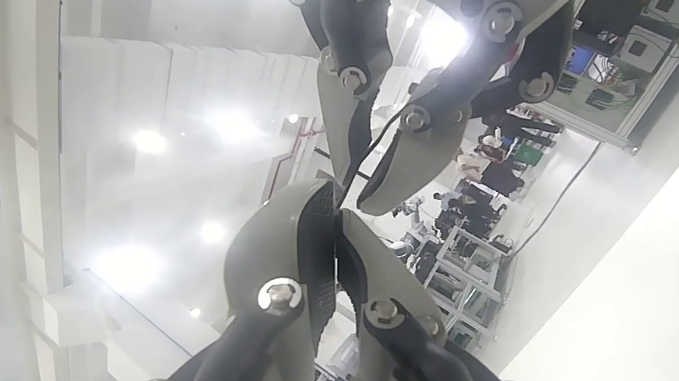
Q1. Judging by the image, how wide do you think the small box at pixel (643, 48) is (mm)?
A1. 274 millimeters

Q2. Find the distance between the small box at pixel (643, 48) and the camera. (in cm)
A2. 240.8 centimeters

